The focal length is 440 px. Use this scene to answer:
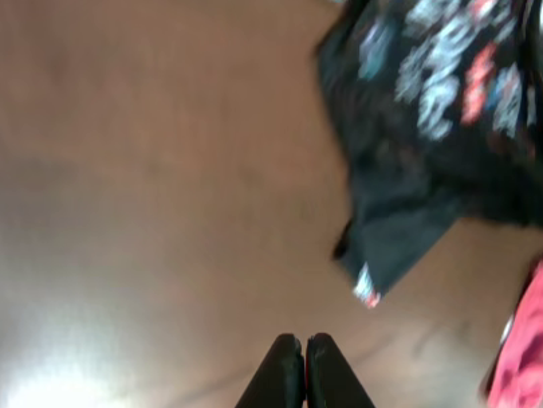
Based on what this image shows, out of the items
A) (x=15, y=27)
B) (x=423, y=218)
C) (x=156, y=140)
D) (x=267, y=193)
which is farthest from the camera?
(x=423, y=218)

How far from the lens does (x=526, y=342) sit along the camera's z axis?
2.244ft

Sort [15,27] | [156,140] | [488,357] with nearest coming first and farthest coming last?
1. [15,27]
2. [156,140]
3. [488,357]

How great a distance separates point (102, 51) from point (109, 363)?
0.240 meters

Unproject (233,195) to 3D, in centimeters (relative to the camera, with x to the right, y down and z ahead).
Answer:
(-3.2, -0.8, 39.2)

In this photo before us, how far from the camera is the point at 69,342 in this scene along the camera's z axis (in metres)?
0.341

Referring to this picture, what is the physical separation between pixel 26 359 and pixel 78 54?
8.71 inches

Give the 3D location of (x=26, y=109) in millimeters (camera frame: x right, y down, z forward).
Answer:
(-164, -63, 303)

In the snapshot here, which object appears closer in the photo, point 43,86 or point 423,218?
point 43,86

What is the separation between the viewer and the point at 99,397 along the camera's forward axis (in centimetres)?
36.0

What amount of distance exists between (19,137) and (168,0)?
0.146 metres

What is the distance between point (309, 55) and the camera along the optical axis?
407 millimetres

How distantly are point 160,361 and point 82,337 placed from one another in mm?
69

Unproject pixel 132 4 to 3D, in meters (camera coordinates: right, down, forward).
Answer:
(-0.101, -0.146, 0.325)

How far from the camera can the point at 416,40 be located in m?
0.465

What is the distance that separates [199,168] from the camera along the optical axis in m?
0.371

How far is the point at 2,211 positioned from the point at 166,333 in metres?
0.158

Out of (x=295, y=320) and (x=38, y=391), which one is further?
(x=295, y=320)

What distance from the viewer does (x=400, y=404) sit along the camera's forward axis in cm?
56.0

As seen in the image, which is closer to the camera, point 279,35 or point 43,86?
point 43,86

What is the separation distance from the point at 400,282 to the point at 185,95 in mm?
336

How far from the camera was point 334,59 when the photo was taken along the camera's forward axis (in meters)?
0.418

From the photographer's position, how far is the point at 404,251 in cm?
50.6
